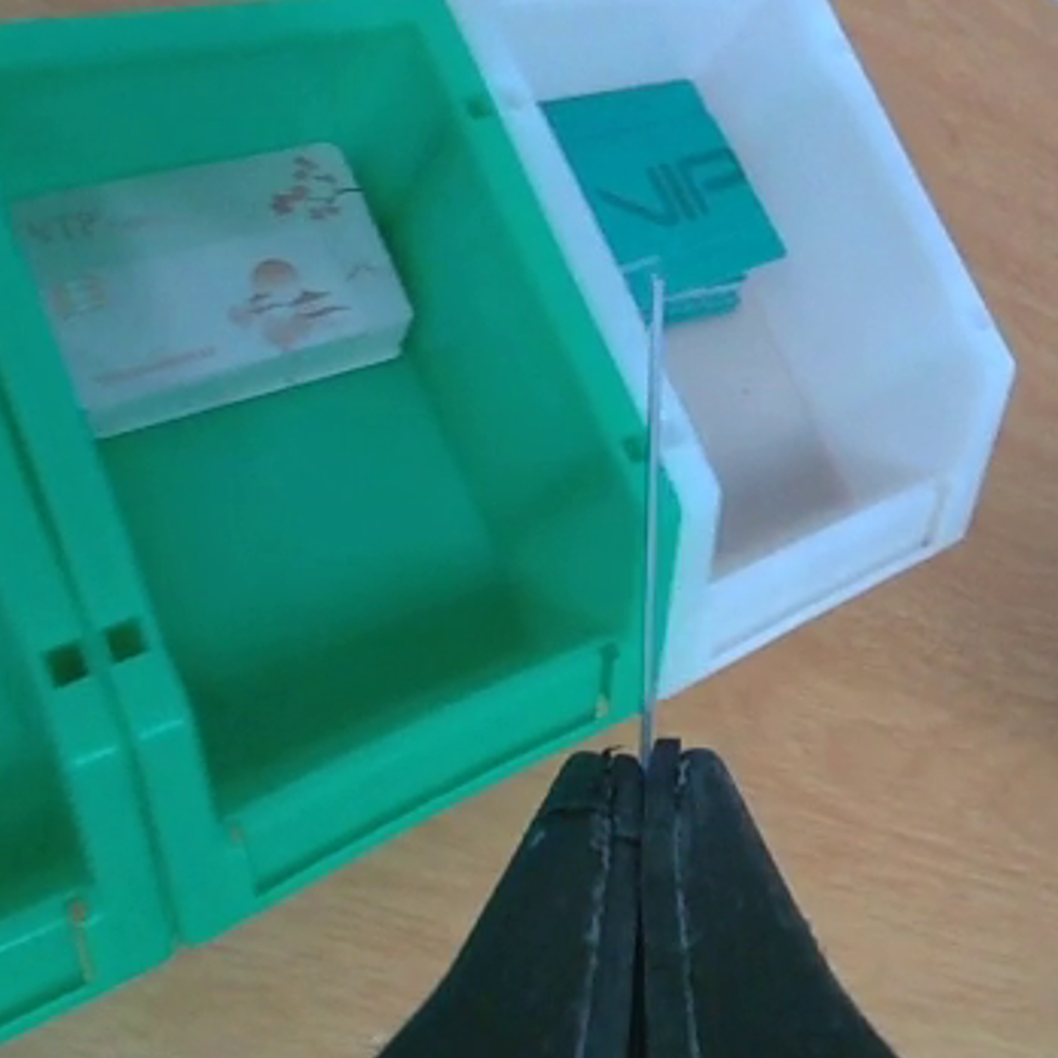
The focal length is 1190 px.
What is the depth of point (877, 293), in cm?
35.3
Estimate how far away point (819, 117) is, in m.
0.350
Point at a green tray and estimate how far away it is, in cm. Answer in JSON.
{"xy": [387, 594], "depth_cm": 30.6}
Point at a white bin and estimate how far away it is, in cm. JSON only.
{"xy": [904, 329], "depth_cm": 34.8}
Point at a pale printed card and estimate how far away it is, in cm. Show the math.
Position in the image: (214, 287)
Edge pixels: (184, 168), (248, 400)
Span in the image = √((248 - 184)² + (400 - 168)²) = 241 px
Real span ≈ 6.0 cm
Depth = focal length · real span / span in the image = 1190 · 6.0 / 241 = 29.6 cm
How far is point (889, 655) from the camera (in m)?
0.376
